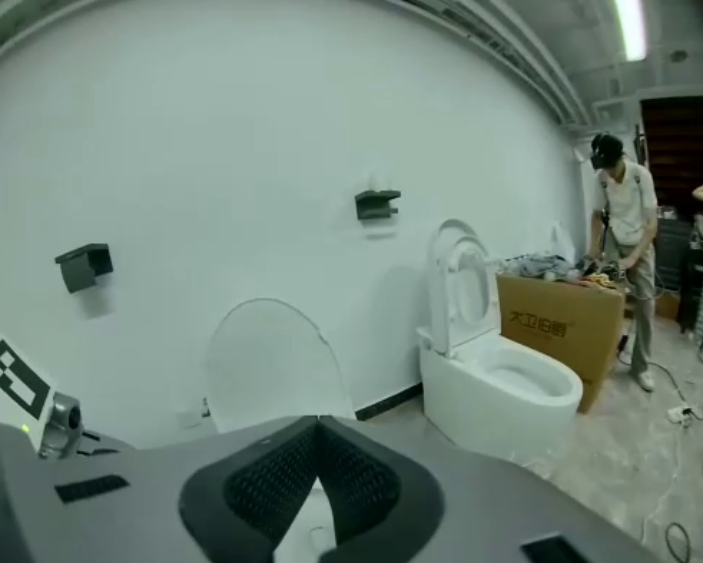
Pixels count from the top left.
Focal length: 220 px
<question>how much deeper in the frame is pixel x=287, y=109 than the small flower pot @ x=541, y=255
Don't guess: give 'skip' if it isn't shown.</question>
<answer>skip</answer>
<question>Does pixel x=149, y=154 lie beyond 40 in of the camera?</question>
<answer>No</answer>
